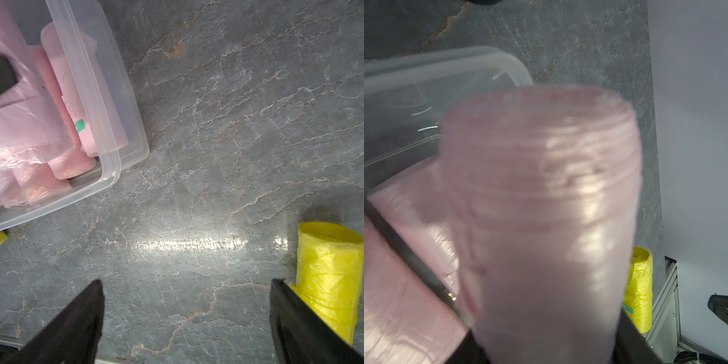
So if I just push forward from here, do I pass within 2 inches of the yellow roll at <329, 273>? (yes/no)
No
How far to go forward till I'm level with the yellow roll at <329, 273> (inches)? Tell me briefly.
Roughly 2.2 inches.
